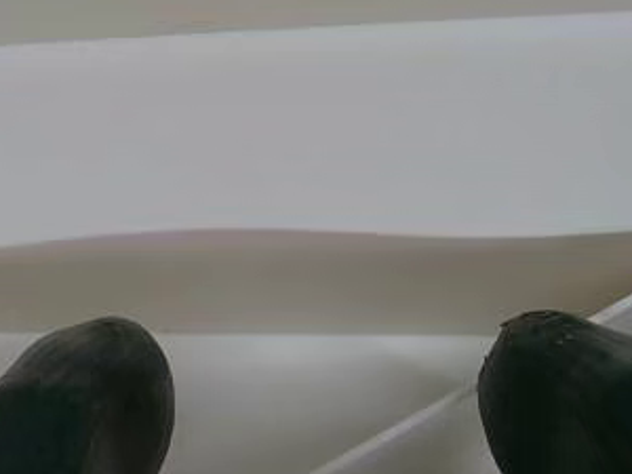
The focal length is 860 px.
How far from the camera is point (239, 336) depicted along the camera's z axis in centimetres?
14.6

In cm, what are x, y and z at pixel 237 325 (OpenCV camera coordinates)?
(-1.4, 1.5, 14.4)

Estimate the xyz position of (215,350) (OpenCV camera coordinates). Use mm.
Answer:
(-17, 20, 145)

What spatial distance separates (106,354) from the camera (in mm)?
82

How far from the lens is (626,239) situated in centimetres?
12.3

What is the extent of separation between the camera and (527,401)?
0.089 m

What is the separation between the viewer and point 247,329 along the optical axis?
0.144 metres

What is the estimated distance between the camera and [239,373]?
140mm

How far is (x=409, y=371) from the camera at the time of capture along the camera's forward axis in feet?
0.443

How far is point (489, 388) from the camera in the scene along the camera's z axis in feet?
0.325

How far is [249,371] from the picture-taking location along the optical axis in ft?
0.459

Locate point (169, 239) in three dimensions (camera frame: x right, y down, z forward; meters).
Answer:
(-0.023, 0.000, 0.132)
